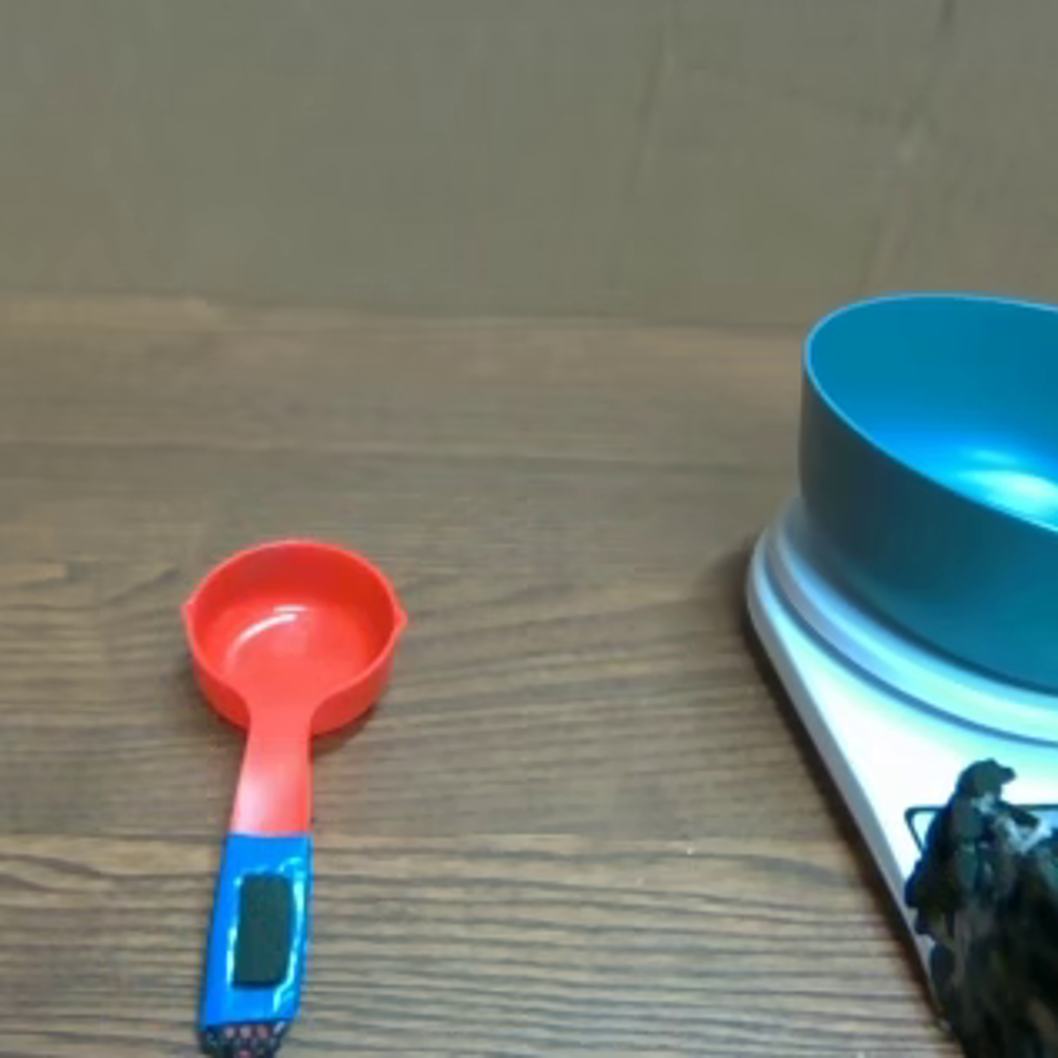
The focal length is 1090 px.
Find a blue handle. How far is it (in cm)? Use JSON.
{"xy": [261, 902], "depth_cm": 26.1}
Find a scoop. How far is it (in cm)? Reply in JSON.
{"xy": [292, 612], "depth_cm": 35.8}
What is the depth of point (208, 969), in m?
0.249
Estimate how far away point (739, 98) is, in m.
0.568
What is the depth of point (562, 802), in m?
0.314
